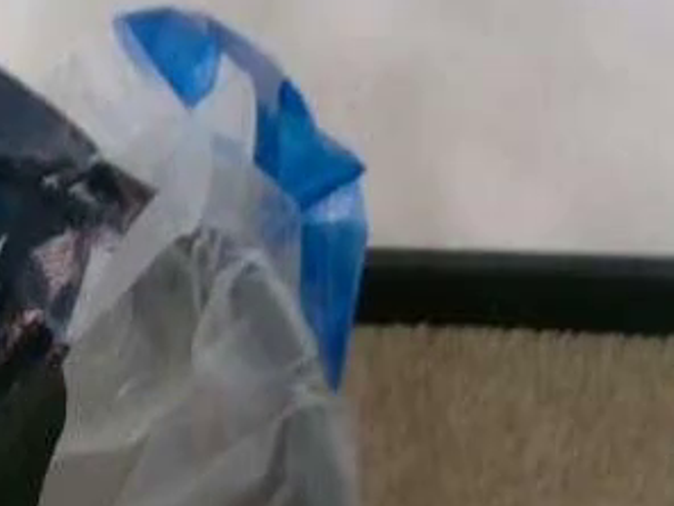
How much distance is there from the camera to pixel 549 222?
459 millimetres

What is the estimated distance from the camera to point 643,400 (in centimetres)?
46.4

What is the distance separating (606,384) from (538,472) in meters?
0.066

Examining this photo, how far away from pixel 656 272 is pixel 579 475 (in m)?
0.104

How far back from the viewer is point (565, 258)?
1.538 feet

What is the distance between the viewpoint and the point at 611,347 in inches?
19.12

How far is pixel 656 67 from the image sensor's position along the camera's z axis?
39.3 centimetres

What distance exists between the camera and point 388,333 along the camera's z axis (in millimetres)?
515

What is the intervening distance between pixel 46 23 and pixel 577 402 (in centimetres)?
36.4

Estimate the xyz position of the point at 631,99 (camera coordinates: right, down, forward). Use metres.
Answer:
(0.153, -0.059, 0.405)

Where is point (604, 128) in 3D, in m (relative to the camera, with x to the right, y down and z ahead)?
(0.144, -0.049, 0.417)

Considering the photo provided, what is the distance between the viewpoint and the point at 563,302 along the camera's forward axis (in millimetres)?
483

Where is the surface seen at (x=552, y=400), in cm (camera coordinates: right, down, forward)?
(13.6, 7.1, 47.2)

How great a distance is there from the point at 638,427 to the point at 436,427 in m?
0.122

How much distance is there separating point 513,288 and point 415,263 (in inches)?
2.52

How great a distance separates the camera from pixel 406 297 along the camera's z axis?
50.4 cm

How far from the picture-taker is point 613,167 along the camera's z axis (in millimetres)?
430
